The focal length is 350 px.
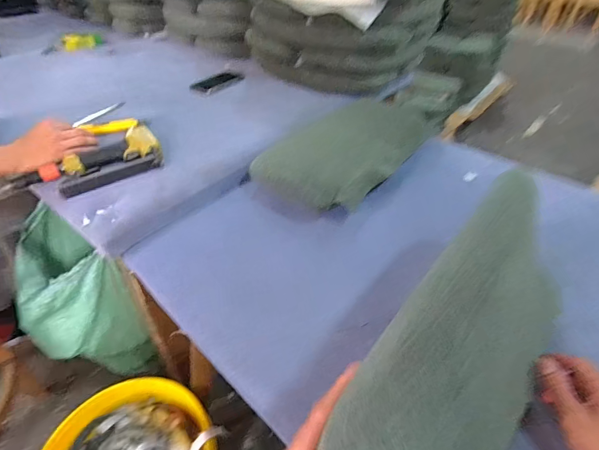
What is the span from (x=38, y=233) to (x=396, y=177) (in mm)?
800

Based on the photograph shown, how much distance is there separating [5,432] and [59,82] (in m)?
1.029

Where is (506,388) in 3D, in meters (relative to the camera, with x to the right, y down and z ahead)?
(0.224, 0.176, 0.383)

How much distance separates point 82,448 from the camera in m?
0.769

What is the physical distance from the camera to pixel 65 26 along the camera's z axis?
1522 millimetres

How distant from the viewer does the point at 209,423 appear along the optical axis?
0.776 metres

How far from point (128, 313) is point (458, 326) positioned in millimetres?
771

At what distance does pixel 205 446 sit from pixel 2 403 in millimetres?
634

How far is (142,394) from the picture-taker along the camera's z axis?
0.812m

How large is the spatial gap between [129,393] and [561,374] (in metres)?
0.818

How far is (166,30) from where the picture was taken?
1319 mm

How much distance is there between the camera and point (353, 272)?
0.565 metres

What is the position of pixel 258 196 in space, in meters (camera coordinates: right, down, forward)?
(-0.075, -0.051, 0.645)

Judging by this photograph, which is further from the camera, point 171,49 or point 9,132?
point 171,49

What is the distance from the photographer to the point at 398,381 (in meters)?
0.231

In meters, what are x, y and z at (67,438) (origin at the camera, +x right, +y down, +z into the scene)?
(-0.471, 0.433, 0.720)

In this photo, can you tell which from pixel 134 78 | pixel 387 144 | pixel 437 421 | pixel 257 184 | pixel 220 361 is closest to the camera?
pixel 437 421

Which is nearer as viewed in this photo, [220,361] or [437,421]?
[437,421]

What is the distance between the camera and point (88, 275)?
69.8 centimetres

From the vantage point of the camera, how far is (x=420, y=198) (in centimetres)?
73.1

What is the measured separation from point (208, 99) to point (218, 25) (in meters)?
0.388

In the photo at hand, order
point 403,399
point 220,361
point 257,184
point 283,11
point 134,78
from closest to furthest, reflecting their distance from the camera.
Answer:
point 403,399 < point 220,361 < point 257,184 < point 283,11 < point 134,78
